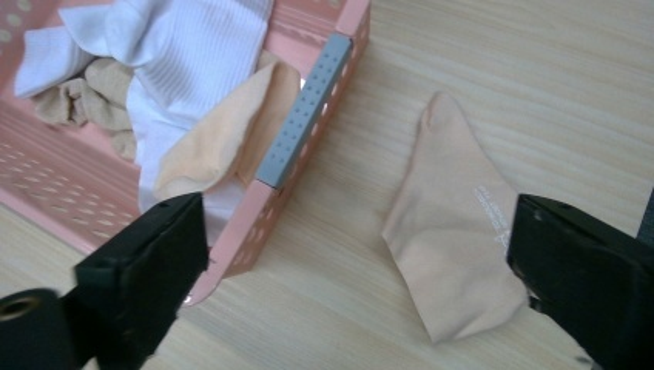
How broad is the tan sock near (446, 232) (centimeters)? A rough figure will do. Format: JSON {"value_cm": 9}
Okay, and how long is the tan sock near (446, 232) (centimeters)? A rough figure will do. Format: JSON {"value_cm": 12}
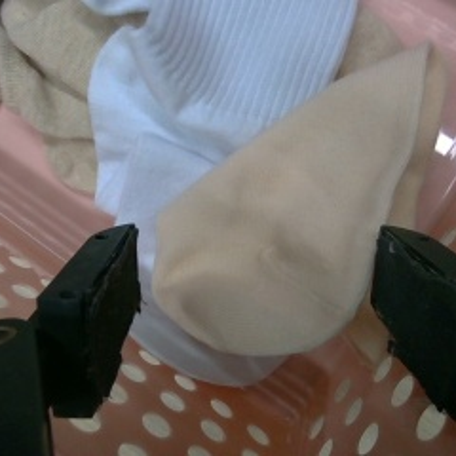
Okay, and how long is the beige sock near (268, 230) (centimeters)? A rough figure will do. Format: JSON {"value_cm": 10}
